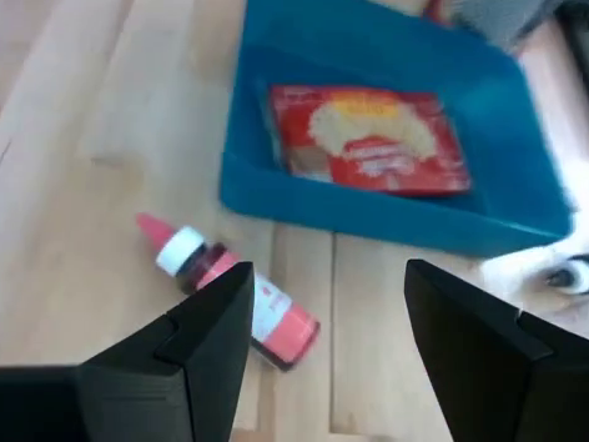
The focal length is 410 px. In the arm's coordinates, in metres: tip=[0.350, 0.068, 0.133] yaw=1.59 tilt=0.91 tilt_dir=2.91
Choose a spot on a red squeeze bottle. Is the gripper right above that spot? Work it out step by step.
Red squeeze bottle: pixel (285, 329)
Spot straight below the gripper: (242, 367)
Error right in the picture ~ 0.015 m
Error up in the picture ~ 0.016 m
Picture right, in the arm's axes = (cos(yaw), sin(yaw)) = (cos(1.59), sin(1.59)) = (-0.019, 1.000)
Picture up, in the arm's axes = (-sin(yaw), cos(yaw)) = (-1.000, -0.019)
Move = error right * picture right + error up * picture up = 0.015 * (-0.019, 1.000) + 0.016 * (-1.000, -0.019) = (-0.016, 0.015) m
Goal = tip + move = (0.350, 0.068) + (-0.016, 0.015) = (0.334, 0.083) m
Distance to move = sqrt((-0.016)**2 + 0.015**2) = 0.022 m
Lined up (within 0.02 m)? 0.022 >= 0.02, so no
